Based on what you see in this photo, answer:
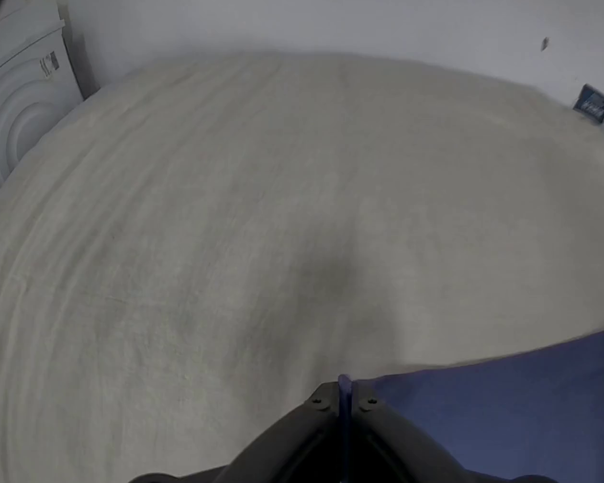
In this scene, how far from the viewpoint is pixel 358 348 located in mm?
159

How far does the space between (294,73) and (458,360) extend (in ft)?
1.767

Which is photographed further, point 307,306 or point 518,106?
point 518,106

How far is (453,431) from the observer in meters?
0.116

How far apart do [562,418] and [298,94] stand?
501mm

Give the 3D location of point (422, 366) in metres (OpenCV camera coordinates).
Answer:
(0.075, 0.079, 0.147)

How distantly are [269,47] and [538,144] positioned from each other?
2.489 feet

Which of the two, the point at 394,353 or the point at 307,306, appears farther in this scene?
the point at 307,306

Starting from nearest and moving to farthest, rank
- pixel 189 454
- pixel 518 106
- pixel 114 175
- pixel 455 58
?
pixel 189 454 → pixel 114 175 → pixel 518 106 → pixel 455 58

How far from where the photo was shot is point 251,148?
0.969 feet

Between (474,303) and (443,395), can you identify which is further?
(474,303)

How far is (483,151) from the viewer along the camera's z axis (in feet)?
0.952

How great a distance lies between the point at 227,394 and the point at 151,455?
73mm

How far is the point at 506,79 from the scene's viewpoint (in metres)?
0.589

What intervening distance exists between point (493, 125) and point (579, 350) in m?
0.366

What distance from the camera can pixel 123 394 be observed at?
147 millimetres

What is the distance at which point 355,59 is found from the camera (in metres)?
0.557

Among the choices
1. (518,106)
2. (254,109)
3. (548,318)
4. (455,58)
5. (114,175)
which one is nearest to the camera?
(548,318)

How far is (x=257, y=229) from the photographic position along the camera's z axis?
0.725ft

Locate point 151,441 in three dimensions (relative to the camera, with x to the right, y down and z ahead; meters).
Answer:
(-0.106, 0.125, 0.129)

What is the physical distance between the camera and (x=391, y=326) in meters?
0.165

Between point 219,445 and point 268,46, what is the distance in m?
0.919

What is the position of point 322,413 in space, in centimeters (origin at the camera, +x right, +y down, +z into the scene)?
(0.5, 5.8, 7.9)
